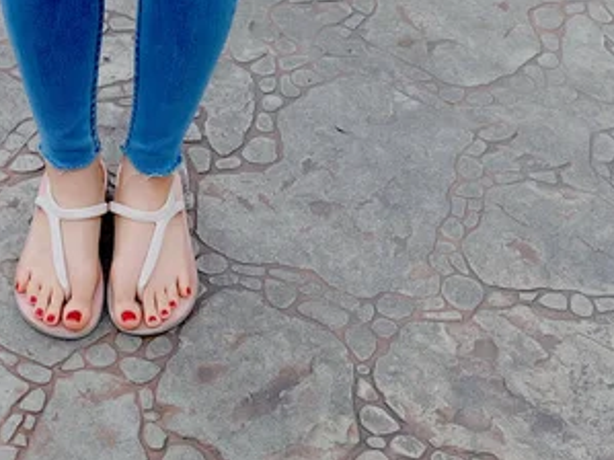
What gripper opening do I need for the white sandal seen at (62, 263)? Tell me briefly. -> To fit around the white sandal seen at (62, 263), the fingers should spread 10.0 cm.
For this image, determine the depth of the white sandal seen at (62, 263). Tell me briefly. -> The estimated depth of the white sandal seen at (62, 263) from the camera is 176.7 cm.
